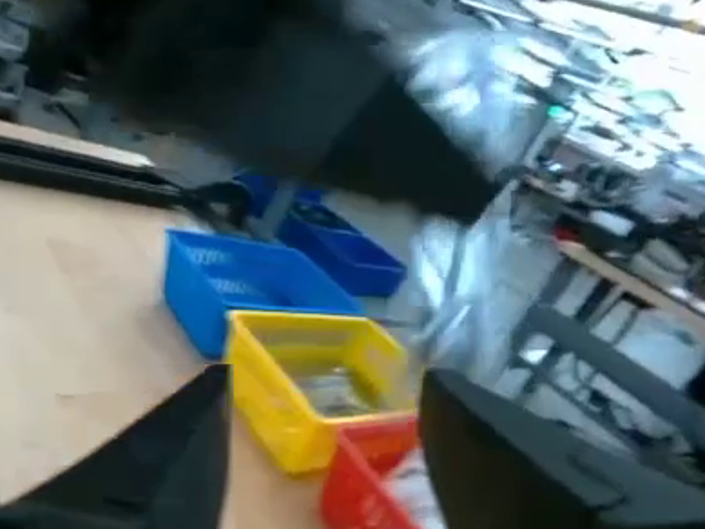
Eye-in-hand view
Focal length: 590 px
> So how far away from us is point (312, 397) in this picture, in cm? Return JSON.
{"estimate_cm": 43.7}
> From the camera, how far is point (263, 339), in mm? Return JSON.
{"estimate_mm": 417}
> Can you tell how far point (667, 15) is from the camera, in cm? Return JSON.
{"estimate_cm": 419.6}
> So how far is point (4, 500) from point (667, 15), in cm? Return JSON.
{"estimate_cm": 482.9}
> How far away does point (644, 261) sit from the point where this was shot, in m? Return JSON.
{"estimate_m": 2.428}
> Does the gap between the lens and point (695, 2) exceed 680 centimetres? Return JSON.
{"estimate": false}
